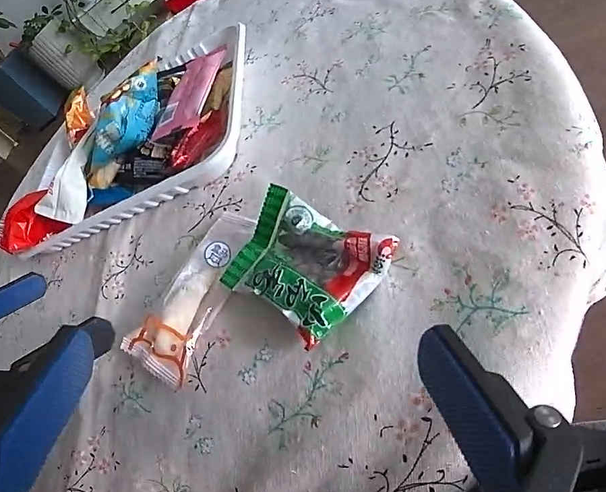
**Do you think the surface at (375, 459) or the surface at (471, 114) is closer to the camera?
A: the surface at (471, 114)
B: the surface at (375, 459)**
B: the surface at (375, 459)

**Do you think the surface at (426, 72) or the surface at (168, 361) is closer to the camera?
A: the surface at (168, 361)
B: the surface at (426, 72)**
A: the surface at (168, 361)

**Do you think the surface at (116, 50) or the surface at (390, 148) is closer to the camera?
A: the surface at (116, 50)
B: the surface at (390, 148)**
B: the surface at (390, 148)

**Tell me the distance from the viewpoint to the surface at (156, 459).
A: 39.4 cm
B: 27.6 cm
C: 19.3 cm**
C: 19.3 cm

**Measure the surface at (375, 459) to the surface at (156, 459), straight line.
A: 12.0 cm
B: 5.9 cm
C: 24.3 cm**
A: 12.0 cm

